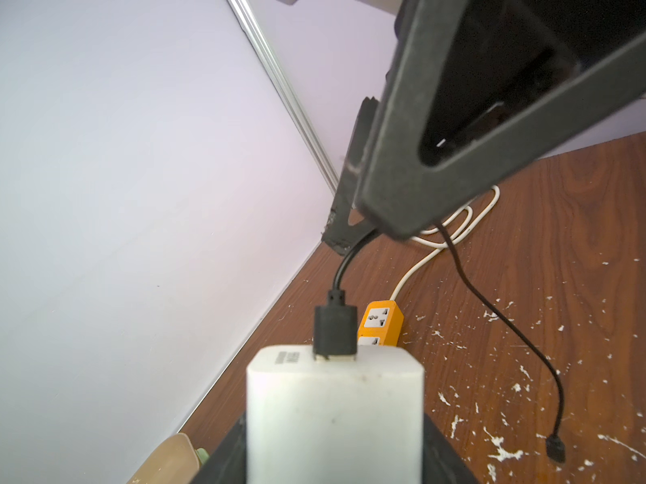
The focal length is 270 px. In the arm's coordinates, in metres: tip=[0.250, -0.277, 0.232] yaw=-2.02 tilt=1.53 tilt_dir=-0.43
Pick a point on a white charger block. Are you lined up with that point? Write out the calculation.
White charger block: pixel (335, 416)
Going straight down, the gripper lands at: (331, 417)
Gap right in the image ≈ 0.015 m
Gap up in the image ≈ -0.017 m
Image right, in the arm's axes = (cos(yaw), sin(yaw)) = (cos(-2.02), sin(-2.02)) = (-0.434, -0.901)
Image up, in the arm's axes = (-sin(yaw), cos(yaw)) = (0.901, -0.434)
Move = gap right * image right + gap up * image up = 0.015 * (-0.434, -0.901) + (-0.017) * (0.901, -0.434) = (-0.022, -0.006) m
New position = tip + move = (0.250, -0.277) + (-0.022, -0.006) = (0.228, -0.283) m
Length of the move = sqrt((-0.022)^2 + (-0.006)^2) = 0.023 m
Lined up (within 0.02 m)? 0.023 >= 0.02, so no
